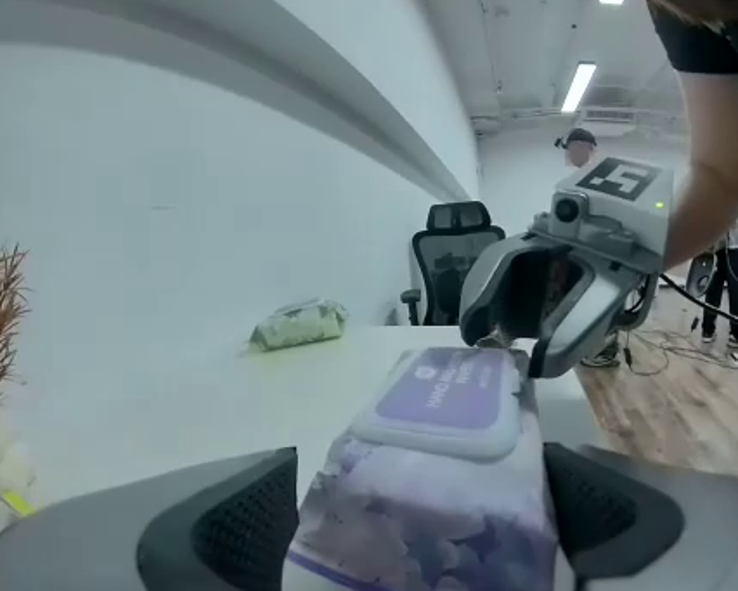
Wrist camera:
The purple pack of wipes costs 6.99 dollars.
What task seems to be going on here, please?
Handling a purple pack of wipes with grippers
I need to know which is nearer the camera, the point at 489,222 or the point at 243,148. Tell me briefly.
The point at 243,148 is closer to the camera.
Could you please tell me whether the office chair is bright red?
No, the office chair is not bright red.
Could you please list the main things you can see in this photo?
I can see two soft packs on a white table, gripper jaws, an office chair, people in the background and a wooden floor.
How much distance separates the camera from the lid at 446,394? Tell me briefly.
The lid at 446,394 sits about 0.100 metres away.
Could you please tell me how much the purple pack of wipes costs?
The purple pack of wipes costs 6.99 dollars.
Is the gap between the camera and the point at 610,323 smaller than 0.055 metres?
No
